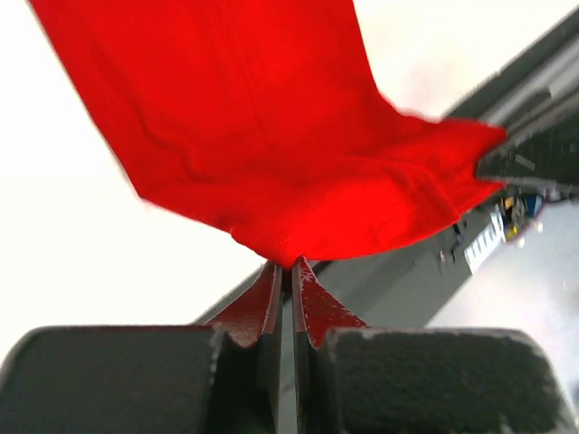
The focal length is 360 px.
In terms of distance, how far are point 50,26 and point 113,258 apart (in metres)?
0.13

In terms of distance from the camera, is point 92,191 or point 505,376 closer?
point 505,376

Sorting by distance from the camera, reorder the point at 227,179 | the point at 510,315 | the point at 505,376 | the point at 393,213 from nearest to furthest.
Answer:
the point at 505,376 → the point at 393,213 → the point at 227,179 → the point at 510,315

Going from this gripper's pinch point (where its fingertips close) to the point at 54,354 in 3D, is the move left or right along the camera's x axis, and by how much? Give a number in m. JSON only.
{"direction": "left", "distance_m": 0.019}

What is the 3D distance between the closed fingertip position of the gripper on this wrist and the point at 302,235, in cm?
1.5

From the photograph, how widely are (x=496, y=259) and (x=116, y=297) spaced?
15.26 inches

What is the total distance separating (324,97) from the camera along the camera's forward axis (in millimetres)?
263

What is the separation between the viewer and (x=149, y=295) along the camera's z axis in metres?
0.24

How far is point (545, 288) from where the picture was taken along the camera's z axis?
0.45m

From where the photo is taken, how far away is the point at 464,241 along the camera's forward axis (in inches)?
14.40

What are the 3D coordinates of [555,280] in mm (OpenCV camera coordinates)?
(358, 74, 462)

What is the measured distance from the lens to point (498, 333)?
33 millimetres

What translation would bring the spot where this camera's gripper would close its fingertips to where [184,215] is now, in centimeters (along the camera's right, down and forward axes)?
(-6.4, -2.3, 7.8)

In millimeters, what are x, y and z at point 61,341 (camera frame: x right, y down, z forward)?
(-21, 11, 33)

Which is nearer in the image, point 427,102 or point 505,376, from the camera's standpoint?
point 505,376

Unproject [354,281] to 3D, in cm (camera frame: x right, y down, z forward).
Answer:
(5.9, 5.0, 31.2)

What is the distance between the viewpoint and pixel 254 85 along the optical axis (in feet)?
0.79

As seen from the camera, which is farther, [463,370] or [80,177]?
[80,177]

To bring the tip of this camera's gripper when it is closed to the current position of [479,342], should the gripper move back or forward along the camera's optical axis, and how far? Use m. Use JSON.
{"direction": "back", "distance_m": 0.117}

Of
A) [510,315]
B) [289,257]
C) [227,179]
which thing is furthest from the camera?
[510,315]

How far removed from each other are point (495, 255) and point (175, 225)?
13.81 inches

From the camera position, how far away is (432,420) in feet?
0.09

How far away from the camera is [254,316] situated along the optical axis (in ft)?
0.27

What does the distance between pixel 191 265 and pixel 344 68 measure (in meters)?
0.18

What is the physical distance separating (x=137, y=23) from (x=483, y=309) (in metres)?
0.43

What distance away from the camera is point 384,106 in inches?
10.69

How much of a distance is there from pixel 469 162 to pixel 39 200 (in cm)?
25.3
